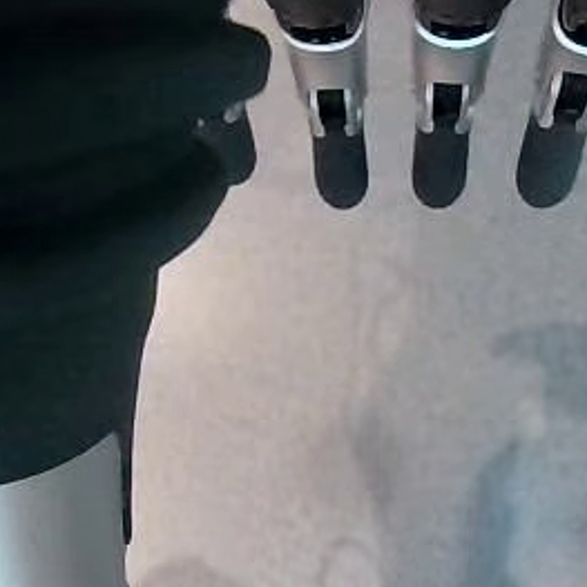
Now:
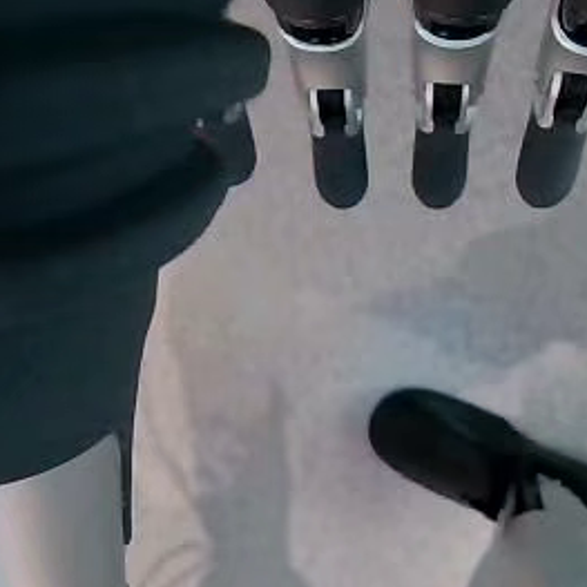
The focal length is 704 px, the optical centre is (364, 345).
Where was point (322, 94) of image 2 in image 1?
on the gripper
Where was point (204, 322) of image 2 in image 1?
[411, 397]
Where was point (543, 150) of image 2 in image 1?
on the gripper
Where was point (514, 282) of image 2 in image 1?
out of view
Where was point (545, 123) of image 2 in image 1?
on the gripper
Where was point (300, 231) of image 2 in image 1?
[532, 300]
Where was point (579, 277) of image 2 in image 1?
out of view
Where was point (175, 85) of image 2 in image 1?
on the gripper
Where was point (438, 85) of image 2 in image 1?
on the gripper
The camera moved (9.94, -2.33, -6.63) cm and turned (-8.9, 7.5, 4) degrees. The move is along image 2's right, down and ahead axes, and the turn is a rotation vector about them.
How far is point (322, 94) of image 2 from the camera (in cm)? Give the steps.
Same point in image 1: it moves with the camera, so can't triangulate
Estimated depth: about 16.4 cm
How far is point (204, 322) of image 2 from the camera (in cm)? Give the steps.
Same point in image 1: (411, 397)
Lens distortion: small
Corrected for the turn = (411, 397) rotated by (8.9, -7.5, -4) degrees = (318, 287)
Disparity in x = 318 - 204 = 114 px
Pixels from centre = 318 - 364 = -46 px
Depth = (focal length * move right - pixels from centre * move ahead) / disparity = (704 * 9.94 - (-46) * (-6.63)) / 114 = (6997.76 - 304.98) / 114 = 6692.78 / 114 = 58.7 cm
